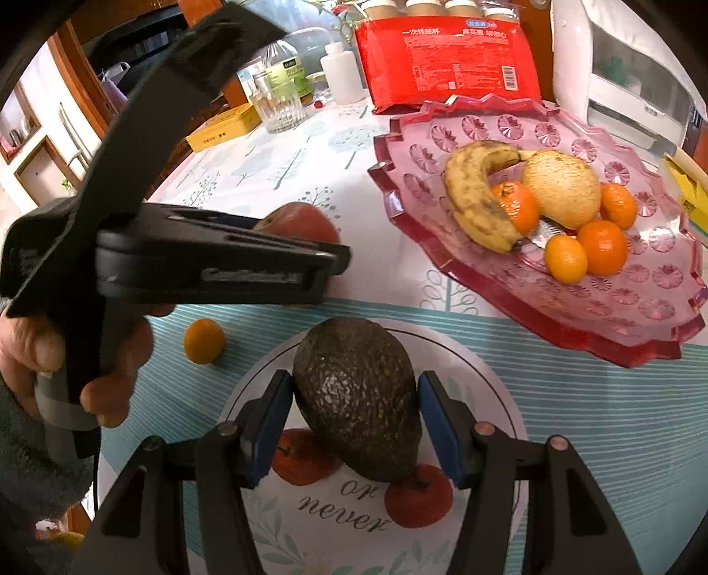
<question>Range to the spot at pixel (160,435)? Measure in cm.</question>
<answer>Roughly 16.6 cm</answer>
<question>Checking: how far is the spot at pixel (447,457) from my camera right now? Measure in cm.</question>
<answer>Roughly 7.5 cm</answer>
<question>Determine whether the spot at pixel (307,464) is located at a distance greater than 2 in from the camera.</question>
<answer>Yes</answer>
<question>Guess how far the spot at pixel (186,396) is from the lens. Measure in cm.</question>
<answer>Roughly 18.0 cm</answer>
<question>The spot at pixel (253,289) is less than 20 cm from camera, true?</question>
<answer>Yes</answer>
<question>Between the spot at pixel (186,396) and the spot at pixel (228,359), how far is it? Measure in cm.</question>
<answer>Roughly 5.2 cm</answer>
